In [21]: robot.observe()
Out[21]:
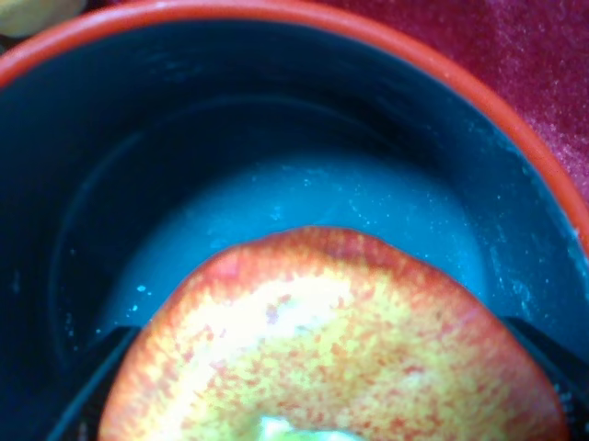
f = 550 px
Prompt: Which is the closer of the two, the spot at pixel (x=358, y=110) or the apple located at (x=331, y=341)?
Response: The apple located at (x=331, y=341).

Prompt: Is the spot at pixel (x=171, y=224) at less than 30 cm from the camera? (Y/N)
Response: Y.

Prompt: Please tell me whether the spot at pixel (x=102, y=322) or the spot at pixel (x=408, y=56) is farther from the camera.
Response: The spot at pixel (x=102, y=322).

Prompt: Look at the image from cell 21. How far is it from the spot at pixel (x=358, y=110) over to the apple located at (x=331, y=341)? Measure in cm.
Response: About 8.5 cm.

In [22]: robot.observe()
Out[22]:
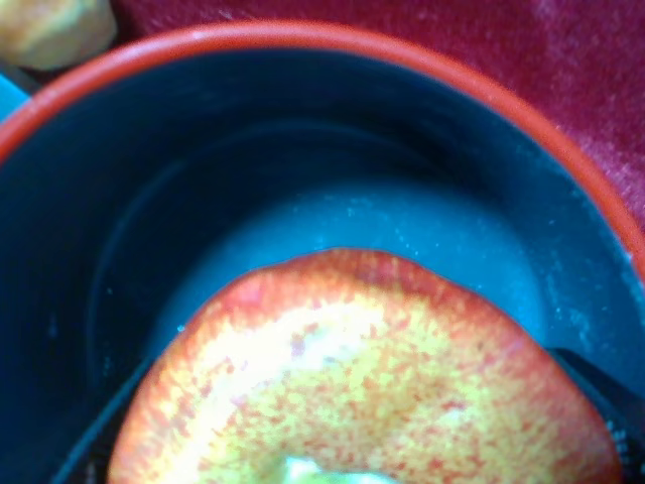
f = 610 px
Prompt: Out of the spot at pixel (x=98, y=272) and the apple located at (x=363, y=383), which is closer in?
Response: The apple located at (x=363, y=383).

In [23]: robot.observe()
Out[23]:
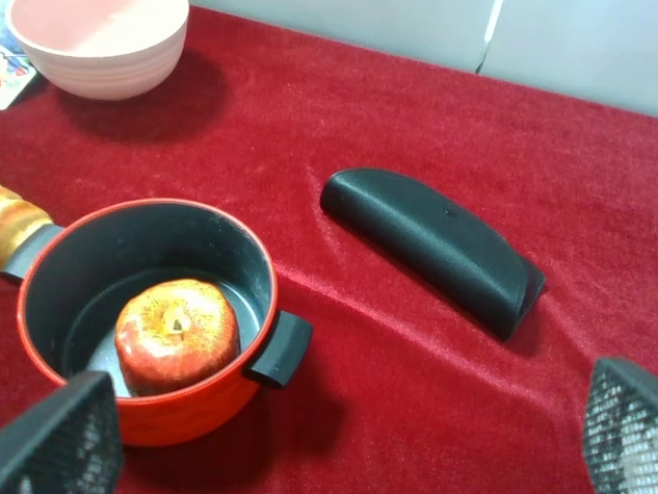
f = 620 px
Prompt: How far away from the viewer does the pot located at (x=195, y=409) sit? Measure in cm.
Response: About 34.4 cm.

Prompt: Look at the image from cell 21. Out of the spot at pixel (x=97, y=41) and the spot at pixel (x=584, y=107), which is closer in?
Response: The spot at pixel (x=97, y=41).

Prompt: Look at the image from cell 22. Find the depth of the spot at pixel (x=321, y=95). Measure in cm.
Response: About 13.9 cm.

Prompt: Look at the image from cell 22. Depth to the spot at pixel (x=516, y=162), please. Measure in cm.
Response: About 11.9 cm.

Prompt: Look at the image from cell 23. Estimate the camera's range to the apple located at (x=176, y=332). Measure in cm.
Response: About 34.8 cm.

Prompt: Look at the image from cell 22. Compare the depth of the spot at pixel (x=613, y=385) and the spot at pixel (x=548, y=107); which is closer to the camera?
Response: The spot at pixel (x=613, y=385).

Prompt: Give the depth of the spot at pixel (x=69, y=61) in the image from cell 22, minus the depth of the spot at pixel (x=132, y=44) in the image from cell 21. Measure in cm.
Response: 5.9 cm.

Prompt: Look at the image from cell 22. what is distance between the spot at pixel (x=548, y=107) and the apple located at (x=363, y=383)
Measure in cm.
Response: About 11.6 cm.

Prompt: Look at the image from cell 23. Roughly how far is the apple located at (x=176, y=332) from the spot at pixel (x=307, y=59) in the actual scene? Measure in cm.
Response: About 38.6 cm.

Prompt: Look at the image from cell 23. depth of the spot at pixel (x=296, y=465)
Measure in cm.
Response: About 37.4 cm.

